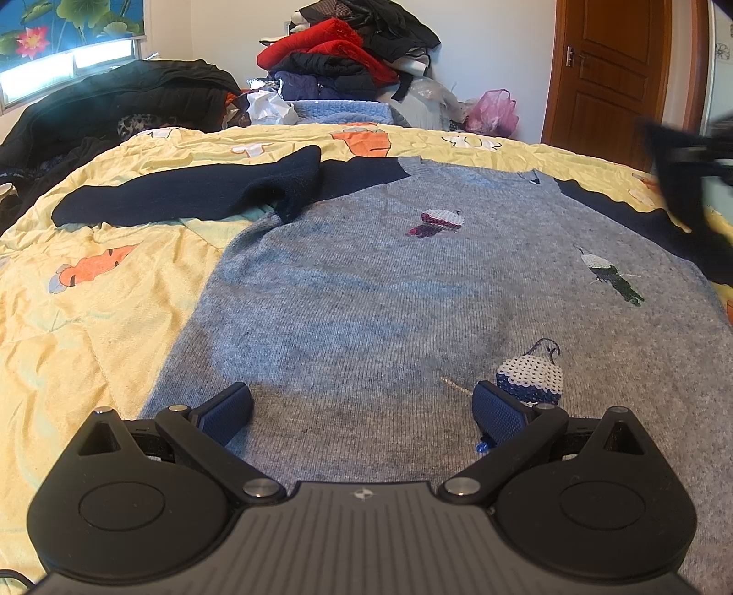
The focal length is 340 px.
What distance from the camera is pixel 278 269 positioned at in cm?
20.1

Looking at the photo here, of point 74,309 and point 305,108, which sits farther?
point 305,108

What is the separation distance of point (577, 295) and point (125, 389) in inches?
10.64

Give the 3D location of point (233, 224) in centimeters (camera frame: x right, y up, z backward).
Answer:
(-10.5, 6.4, -25.9)

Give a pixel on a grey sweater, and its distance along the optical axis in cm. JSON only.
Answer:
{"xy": [412, 298], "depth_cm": 18.8}

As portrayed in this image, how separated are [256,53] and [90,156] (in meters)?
2.117

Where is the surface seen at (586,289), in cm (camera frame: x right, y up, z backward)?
(15.4, 1.0, -19.9)

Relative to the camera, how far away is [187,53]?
1872mm

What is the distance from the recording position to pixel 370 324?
171 millimetres

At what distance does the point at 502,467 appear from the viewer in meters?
0.064

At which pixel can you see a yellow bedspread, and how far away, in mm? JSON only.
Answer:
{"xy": [91, 330], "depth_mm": 163}

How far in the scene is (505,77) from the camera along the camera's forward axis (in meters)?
1.659

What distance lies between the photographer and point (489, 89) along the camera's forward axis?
5.698 feet

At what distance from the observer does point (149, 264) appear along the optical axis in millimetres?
211

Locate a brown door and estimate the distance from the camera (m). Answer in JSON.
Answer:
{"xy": [609, 69], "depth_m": 1.344}

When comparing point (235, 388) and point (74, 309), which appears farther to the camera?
point (74, 309)

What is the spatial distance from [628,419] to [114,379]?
217mm

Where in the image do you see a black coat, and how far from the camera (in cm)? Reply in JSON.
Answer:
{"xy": [114, 101], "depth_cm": 48.9}

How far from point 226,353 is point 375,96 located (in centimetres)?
164.5

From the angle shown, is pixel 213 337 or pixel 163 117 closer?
pixel 213 337

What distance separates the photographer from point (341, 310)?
0.178 m
